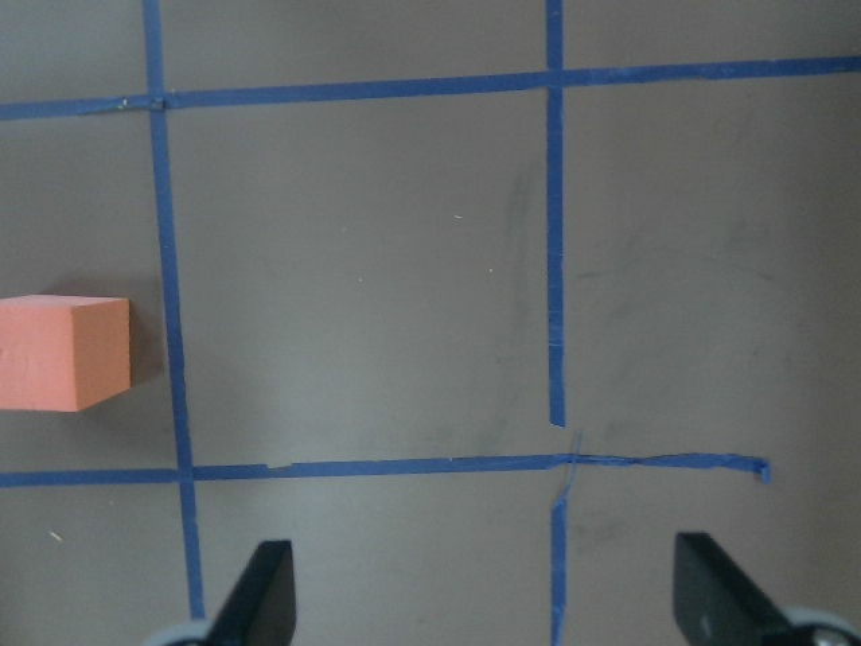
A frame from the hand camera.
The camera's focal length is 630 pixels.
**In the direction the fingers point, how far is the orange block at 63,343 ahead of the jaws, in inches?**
7.1

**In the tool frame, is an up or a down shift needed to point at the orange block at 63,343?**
up

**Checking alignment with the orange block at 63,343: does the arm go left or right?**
left

